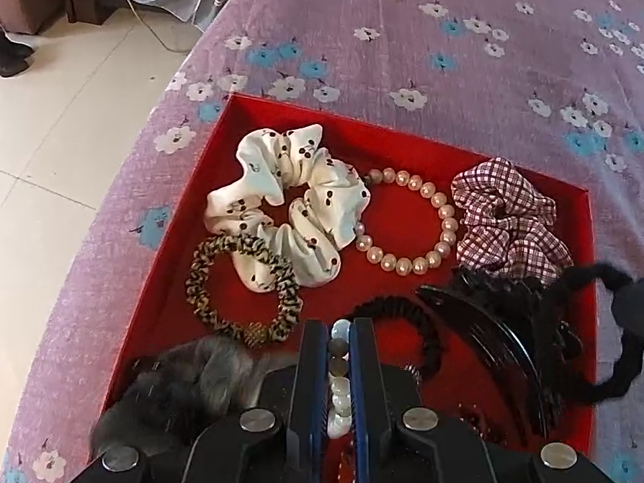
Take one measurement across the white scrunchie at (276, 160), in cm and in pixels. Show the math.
Physical size ≈ 6.6 cm
Opposite edges: (242, 164), (354, 232)
Apparent size = √((354 - 242)² + (232 - 164)²) = 131 px
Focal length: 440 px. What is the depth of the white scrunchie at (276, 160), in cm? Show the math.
Distance from the camera = focal length × physical size / apparent size = 440 × 6.6 / 131 = 22.2 cm
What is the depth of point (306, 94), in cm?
31.0
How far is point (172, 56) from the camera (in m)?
1.36
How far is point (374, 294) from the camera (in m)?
0.24
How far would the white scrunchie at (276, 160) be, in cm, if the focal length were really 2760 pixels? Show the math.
Distance from the camera = focal length × physical size / apparent size = 2760 × 6.6 / 131 = 139.1 cm
